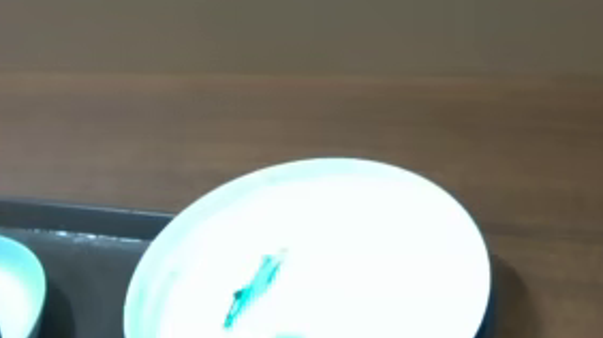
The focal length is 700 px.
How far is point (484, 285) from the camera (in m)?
0.323
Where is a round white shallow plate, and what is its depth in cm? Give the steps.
Position in the image: (308, 294)
Endpoints: (127, 301), (486, 301)
Size in the image = 486 − 127 = 359 px
True size ≈ 17.9 cm
Distance from the camera = focal length × true size ÷ size in the image = 700 × 17.9 ÷ 359 = 34.9 cm
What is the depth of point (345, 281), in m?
0.369
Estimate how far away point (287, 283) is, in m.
0.371
